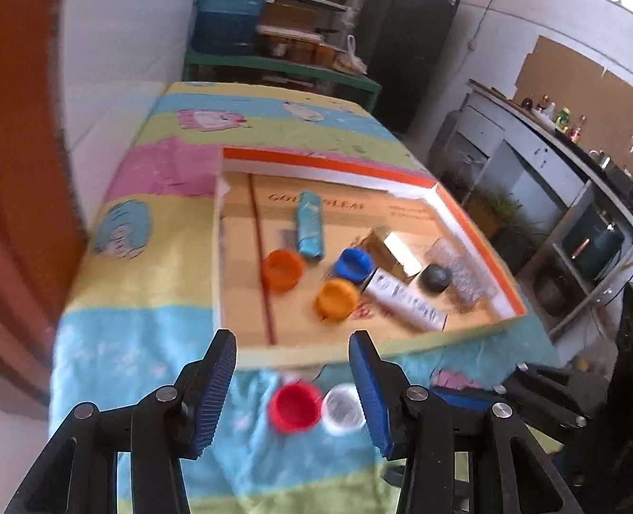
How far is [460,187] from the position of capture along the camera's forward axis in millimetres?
1531

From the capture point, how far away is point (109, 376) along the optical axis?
0.441 ft

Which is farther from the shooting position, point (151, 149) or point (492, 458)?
point (151, 149)

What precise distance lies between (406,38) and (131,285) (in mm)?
2343

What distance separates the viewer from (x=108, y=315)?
0.525 ft

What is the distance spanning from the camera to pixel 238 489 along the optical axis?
4.62 inches

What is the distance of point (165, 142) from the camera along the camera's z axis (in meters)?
0.325

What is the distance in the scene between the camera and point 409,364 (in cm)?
20.6

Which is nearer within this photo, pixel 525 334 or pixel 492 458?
pixel 492 458

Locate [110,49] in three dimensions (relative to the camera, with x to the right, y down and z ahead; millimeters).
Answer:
(-191, -202, 174)

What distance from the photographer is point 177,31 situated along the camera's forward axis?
51.6 centimetres

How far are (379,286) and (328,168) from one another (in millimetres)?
167

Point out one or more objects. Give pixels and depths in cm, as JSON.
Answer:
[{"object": "counter", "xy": [148, 315], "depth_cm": 17.1}, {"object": "red cap", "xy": [294, 406], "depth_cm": 15.8}, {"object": "cardboard tray", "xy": [280, 353], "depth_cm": 15.6}, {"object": "white cap", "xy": [342, 409], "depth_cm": 16.3}]

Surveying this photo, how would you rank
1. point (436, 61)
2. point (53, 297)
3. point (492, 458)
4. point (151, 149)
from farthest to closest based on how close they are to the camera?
point (436, 61), point (151, 149), point (53, 297), point (492, 458)

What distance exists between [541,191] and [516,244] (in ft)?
1.348

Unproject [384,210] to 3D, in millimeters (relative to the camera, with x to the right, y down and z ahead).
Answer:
(82, -56, 343)

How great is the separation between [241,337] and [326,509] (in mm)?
123

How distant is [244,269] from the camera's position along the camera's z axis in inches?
8.63
